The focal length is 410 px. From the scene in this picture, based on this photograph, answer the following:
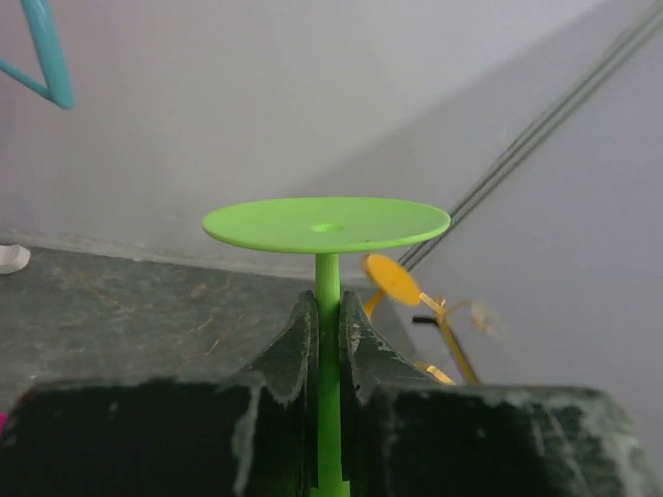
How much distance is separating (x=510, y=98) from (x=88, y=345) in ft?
2.485

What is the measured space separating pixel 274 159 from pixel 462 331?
57.2 centimetres

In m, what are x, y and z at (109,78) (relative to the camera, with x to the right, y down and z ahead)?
(-0.246, -0.183, 0.431)

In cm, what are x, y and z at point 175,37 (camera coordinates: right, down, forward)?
(-17.3, -22.4, 42.7)

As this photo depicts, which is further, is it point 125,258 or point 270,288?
point 270,288

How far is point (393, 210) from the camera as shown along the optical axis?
0.439ft

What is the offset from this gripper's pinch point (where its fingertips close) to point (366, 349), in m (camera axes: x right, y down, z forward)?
(0.009, 0.004, -0.057)

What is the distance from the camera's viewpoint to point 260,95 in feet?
1.683

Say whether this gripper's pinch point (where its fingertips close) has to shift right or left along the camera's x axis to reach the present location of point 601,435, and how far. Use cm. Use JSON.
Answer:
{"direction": "right", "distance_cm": 2.3}

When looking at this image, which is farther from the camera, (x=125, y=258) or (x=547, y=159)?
(x=547, y=159)

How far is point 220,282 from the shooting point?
69.7 cm

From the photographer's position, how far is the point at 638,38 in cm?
69.9

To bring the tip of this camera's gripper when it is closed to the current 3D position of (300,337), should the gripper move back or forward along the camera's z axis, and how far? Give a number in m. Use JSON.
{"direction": "back", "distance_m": 0.049}

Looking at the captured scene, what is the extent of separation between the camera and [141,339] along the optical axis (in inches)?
21.23

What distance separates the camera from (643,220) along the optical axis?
2.228 feet

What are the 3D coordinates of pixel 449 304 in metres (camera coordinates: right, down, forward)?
(0.256, 0.131, 0.929)

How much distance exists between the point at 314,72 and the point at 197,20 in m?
0.154

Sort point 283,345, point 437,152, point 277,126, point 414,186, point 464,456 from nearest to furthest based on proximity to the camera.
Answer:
point 464,456, point 283,345, point 277,126, point 437,152, point 414,186

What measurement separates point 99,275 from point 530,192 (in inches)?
31.10

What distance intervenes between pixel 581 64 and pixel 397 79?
1.306ft

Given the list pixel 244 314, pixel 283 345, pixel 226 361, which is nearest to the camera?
pixel 283 345

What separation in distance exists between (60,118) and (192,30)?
0.577ft

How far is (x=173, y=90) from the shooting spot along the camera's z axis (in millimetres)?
467

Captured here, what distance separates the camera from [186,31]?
0.427 meters

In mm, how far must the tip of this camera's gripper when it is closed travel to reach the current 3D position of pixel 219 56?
411

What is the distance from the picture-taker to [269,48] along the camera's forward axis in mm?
474

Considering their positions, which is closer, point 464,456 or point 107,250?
point 464,456
